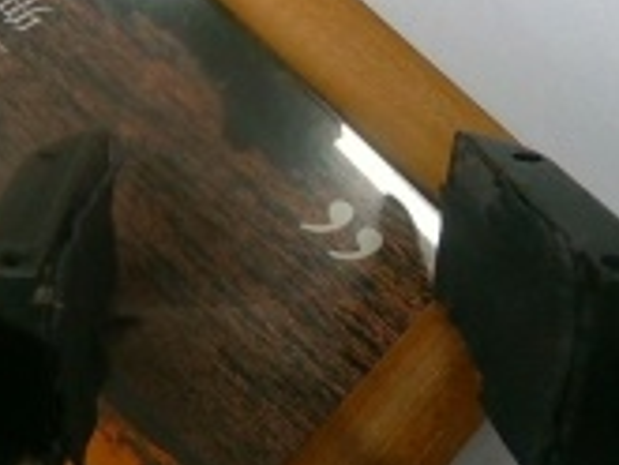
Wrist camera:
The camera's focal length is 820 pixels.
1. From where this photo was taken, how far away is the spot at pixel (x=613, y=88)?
15.1 centimetres
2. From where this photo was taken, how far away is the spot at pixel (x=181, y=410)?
10.0 centimetres
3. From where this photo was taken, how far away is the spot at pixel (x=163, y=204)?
11.1 centimetres
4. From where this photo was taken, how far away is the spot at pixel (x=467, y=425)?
10.3 centimetres
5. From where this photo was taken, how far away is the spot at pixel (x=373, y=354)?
10.5 centimetres
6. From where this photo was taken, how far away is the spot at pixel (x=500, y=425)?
8.8 centimetres
